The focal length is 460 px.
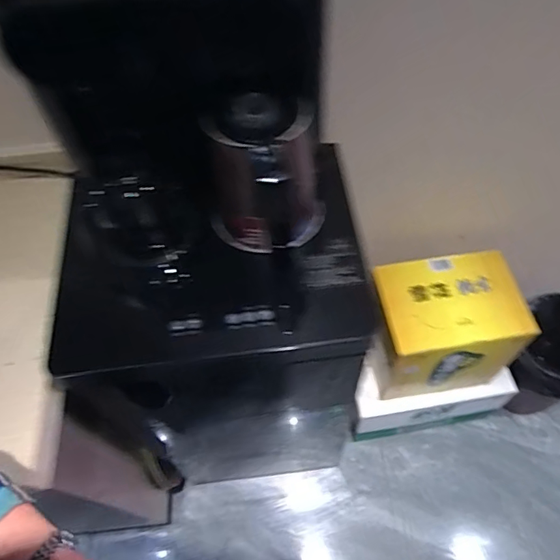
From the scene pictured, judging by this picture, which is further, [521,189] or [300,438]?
[300,438]

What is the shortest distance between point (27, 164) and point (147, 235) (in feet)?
0.849

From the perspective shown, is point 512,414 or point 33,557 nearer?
point 33,557

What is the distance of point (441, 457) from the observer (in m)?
1.239

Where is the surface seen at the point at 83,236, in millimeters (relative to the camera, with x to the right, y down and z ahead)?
(-271, -56, 661)

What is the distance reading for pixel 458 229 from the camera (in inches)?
40.57

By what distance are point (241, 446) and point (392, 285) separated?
69.8 centimetres

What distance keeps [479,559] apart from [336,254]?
964mm

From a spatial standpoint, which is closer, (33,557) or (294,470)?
(33,557)

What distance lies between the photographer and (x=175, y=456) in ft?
4.297

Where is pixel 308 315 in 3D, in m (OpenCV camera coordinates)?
(0.038, 0.048, 0.585)

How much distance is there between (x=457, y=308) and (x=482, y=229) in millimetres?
235

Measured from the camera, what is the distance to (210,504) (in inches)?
47.22

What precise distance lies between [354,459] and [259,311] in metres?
0.831

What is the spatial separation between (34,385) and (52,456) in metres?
0.090

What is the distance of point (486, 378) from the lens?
1.088 metres

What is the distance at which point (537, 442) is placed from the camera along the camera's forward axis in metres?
1.242

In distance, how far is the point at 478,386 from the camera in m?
1.099

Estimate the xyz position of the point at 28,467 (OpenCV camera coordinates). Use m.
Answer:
(-0.288, 0.218, 0.523)

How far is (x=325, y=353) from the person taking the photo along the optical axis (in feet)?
1.892

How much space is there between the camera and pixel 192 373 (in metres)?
1.339

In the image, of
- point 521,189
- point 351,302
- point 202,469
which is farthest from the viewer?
point 202,469

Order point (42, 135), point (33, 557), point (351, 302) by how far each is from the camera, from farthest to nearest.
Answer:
point (42, 135)
point (351, 302)
point (33, 557)
